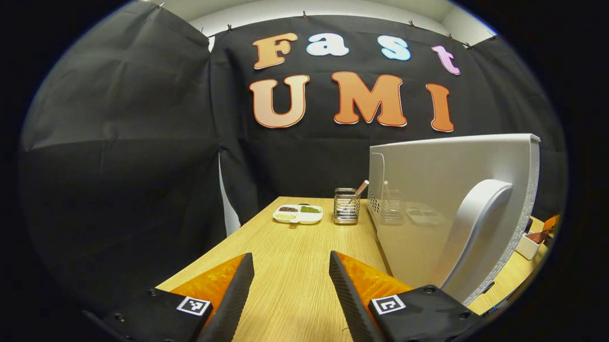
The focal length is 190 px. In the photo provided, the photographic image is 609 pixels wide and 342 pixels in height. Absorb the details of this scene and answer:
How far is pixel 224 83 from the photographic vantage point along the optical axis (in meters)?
0.881

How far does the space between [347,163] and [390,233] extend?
1.913ft

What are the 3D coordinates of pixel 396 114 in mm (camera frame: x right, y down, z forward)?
(463, -317, 797)

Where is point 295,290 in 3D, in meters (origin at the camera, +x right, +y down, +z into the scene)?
(-0.009, 0.220, 0.238)

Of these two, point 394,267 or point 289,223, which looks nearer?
point 394,267

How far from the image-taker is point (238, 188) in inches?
39.70

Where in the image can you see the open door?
[437, 197]

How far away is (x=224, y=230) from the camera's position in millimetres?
985

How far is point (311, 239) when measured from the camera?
443 millimetres

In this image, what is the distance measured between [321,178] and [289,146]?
243 mm

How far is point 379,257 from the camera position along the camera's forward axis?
33.6cm

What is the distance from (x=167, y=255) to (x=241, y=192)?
1.932 feet

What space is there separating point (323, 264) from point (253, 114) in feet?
2.792

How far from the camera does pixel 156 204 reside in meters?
0.520

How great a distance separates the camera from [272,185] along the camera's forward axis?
3.239 ft

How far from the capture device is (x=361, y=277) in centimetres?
9.7

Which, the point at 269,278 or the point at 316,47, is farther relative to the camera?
the point at 316,47
